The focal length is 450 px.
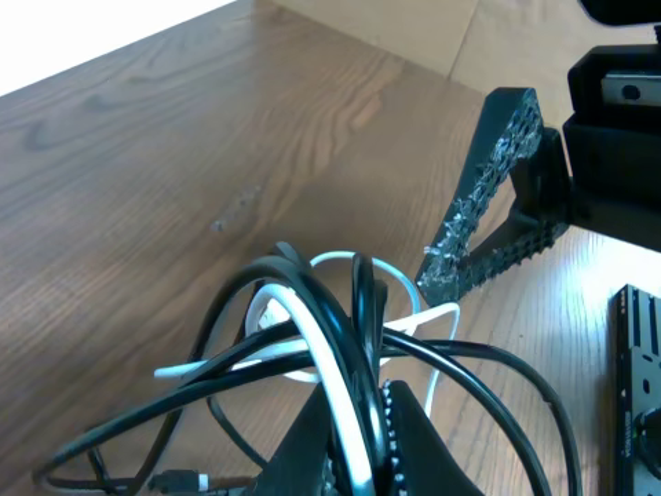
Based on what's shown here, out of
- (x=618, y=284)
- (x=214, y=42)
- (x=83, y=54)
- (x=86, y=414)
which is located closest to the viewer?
(x=86, y=414)

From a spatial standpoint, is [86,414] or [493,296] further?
[493,296]

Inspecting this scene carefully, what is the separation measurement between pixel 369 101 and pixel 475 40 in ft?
0.742

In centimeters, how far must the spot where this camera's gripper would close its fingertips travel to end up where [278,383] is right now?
28.5

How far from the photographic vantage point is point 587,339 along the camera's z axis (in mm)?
456

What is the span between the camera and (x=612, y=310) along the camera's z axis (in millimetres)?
491

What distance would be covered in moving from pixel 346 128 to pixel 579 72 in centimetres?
48.9

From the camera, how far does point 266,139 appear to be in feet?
1.876

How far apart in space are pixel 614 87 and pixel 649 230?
51 mm

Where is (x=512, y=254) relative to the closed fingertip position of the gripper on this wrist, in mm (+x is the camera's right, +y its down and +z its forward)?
(65, -31, 75)

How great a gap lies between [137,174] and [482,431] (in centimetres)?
42.4

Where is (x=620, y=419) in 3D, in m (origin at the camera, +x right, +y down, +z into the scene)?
(0.264, 0.156, 0.385)

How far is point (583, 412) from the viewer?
15.65 inches

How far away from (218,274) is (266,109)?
287mm

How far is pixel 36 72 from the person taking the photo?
1.814ft

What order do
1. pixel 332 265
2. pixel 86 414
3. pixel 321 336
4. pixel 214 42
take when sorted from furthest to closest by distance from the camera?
pixel 214 42, pixel 332 265, pixel 86 414, pixel 321 336

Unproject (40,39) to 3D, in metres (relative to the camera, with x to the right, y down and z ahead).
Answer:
(-0.334, -0.241, 0.539)

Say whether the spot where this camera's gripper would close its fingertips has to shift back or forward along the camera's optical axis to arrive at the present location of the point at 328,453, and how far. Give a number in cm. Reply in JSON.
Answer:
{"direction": "back", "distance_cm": 2.4}

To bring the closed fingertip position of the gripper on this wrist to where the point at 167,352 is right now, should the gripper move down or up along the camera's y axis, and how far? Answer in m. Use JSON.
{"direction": "down", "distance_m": 0.049}

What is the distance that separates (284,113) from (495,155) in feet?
1.670

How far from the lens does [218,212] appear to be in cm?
47.4

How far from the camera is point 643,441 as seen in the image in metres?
0.353

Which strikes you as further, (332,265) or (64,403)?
(332,265)

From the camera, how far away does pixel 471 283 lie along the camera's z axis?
159 mm

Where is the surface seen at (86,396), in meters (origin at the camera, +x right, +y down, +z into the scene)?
(-0.175, 0.107, 0.333)

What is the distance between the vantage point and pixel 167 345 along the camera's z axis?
0.370 m

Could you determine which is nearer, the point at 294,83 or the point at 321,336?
the point at 321,336
